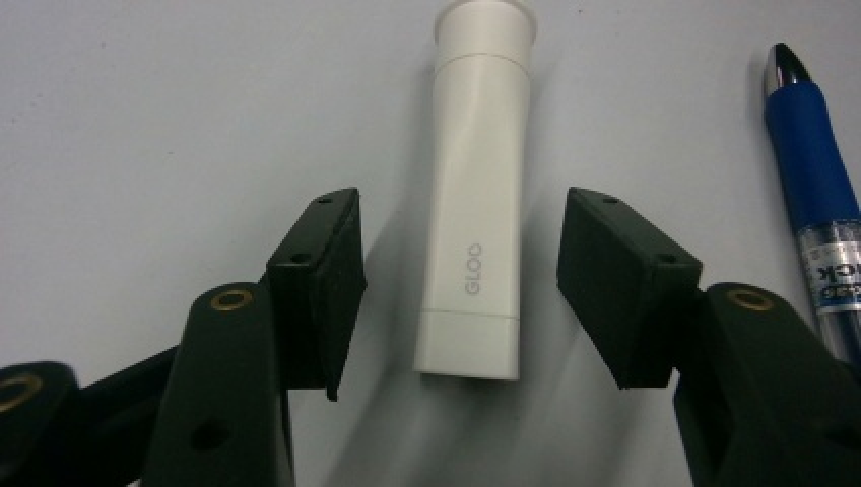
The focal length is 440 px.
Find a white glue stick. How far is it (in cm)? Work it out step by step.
Location: (478, 203)
Opposite edges: (433, 187), (520, 191)
Size in pixels = sqrt((520 - 433)^2 + (191 - 187)^2) = 87 px
Actual size: about 1.9 cm
Depth = focal length * actual size / size in pixels = 440 * 1.9 / 87 = 9.6 cm
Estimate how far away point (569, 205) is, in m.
0.09
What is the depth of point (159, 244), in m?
0.11
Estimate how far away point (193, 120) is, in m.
0.12
